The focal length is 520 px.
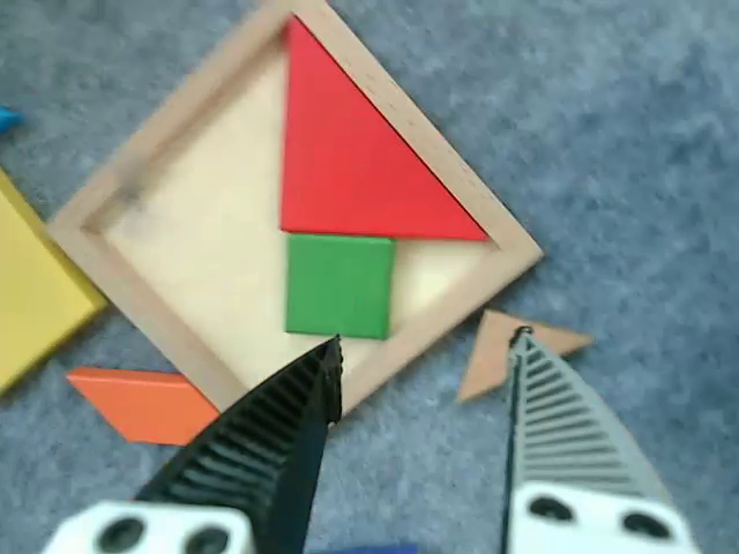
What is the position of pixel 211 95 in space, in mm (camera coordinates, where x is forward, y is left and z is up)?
(170, 51, 59)

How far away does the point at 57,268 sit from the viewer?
185mm

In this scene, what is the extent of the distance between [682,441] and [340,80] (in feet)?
0.551

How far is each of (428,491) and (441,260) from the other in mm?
88

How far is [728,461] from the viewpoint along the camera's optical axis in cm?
18.1

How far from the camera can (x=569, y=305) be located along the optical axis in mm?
177

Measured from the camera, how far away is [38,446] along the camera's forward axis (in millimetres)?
211

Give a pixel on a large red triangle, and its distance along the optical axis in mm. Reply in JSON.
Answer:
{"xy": [346, 162], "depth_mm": 167}

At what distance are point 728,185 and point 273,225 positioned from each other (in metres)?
0.148

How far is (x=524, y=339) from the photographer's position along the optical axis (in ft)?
0.392

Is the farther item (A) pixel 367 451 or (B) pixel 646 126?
(A) pixel 367 451

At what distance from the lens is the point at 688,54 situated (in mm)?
159

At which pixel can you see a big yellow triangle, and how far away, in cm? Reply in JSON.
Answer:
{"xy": [29, 294], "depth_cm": 18.9}

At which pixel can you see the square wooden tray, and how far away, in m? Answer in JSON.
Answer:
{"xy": [149, 301], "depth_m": 0.187}

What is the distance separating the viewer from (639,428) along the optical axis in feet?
0.598

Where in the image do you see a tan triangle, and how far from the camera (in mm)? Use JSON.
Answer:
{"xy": [491, 351], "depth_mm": 174}

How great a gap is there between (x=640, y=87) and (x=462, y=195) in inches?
2.50

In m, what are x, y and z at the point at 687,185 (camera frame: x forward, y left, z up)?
(0.165, -0.100, 0.029)

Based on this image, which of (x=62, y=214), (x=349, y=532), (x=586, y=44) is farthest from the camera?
(x=349, y=532)

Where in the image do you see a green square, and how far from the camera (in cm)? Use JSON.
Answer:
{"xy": [340, 286], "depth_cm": 17.4}

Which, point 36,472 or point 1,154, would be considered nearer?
point 1,154

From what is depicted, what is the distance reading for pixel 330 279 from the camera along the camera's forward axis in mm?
174

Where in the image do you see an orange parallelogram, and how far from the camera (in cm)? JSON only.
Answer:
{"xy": [144, 402], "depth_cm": 19.2}
